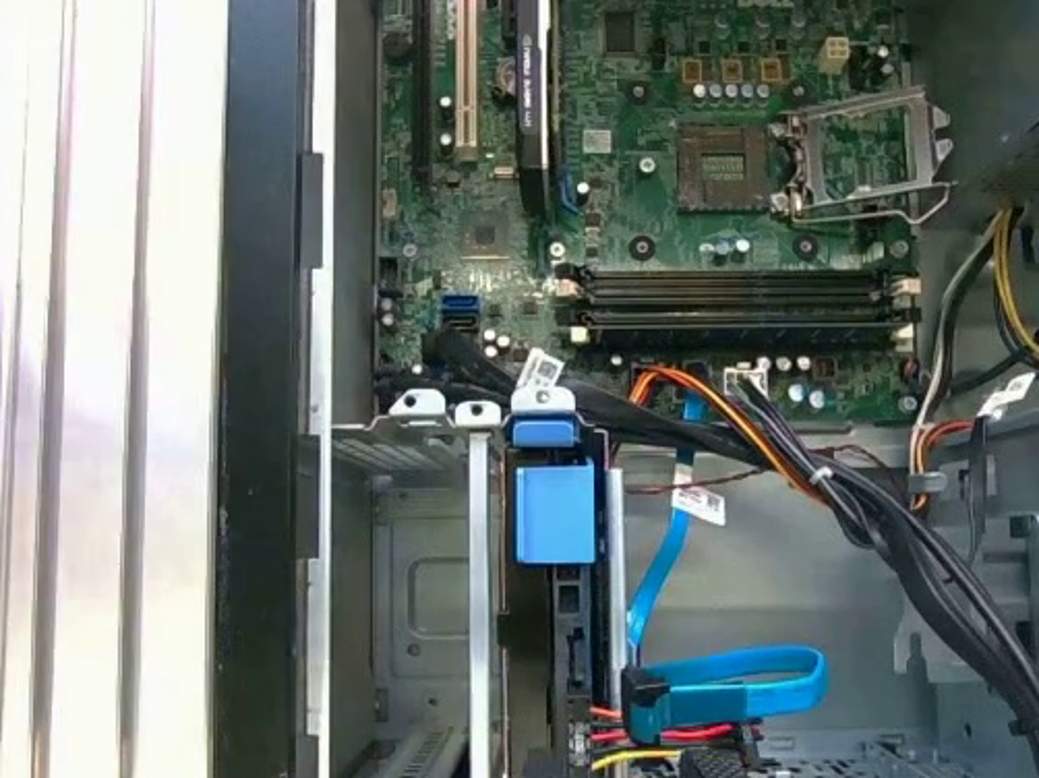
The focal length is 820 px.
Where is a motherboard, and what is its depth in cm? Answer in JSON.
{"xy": [644, 162], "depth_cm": 37.3}
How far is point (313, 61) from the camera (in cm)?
22.0
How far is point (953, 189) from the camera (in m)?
0.352
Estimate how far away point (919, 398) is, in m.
0.365
